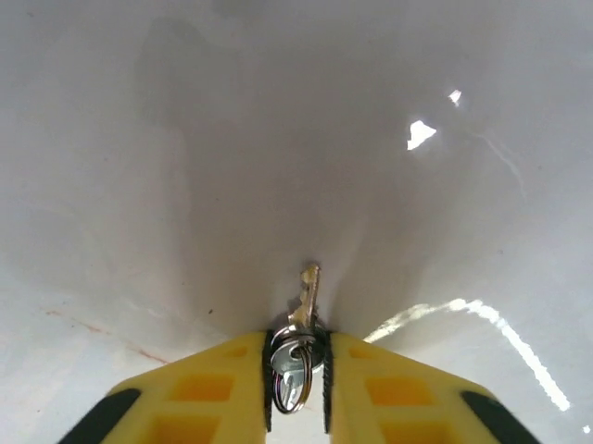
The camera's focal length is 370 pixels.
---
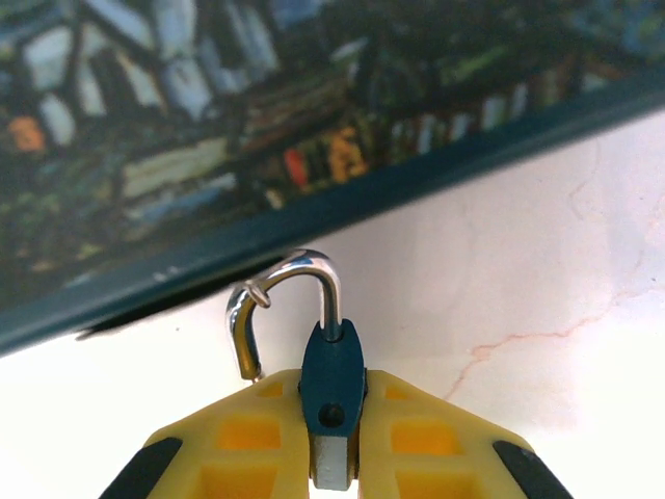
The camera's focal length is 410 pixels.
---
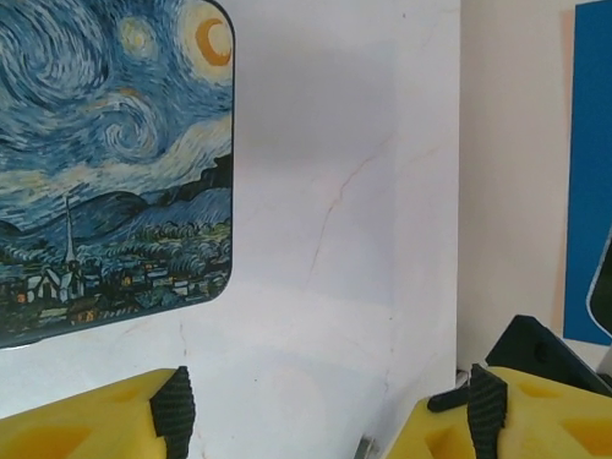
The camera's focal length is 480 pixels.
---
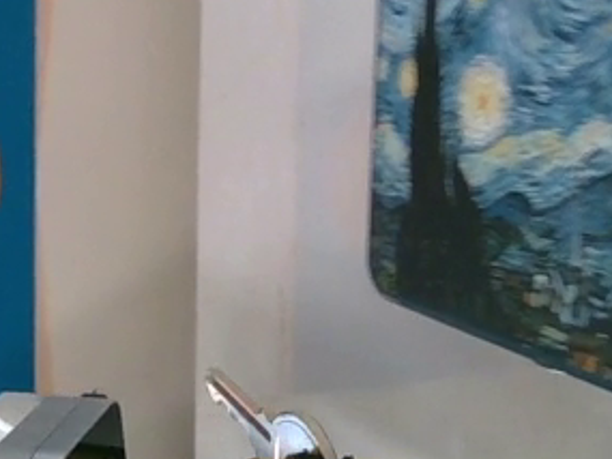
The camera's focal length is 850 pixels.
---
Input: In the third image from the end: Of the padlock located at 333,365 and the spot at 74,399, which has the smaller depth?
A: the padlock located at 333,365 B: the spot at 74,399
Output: A
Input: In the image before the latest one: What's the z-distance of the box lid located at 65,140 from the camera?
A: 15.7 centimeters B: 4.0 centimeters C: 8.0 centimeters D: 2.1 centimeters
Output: A
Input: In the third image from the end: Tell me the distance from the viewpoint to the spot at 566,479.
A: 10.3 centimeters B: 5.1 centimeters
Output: A
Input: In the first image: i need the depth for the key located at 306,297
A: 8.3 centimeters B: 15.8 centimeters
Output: A
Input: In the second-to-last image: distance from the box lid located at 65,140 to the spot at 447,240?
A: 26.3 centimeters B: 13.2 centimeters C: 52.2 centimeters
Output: C
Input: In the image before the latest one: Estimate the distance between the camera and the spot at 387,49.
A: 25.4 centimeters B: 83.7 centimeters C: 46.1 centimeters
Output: C
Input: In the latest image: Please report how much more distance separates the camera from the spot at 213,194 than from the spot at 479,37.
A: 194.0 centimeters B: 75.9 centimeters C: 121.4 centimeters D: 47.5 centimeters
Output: D
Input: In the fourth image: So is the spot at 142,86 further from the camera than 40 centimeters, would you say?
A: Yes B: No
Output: A
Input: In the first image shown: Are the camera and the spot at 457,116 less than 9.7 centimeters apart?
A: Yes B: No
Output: A
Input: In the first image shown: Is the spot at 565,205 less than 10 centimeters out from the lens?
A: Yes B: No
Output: A
